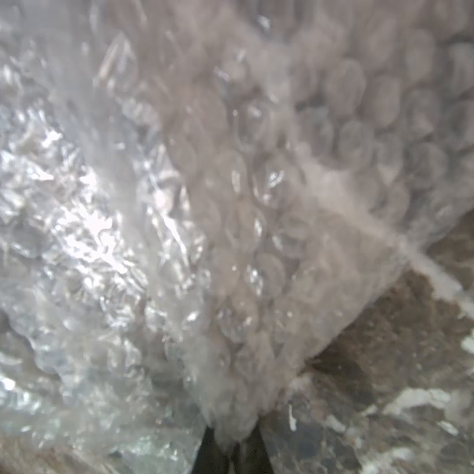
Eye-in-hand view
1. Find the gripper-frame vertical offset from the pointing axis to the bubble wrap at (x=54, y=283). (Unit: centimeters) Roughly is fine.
up by 5
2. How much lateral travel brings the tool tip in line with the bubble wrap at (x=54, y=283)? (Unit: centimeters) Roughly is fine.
left by 5
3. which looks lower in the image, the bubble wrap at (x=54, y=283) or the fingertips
the fingertips
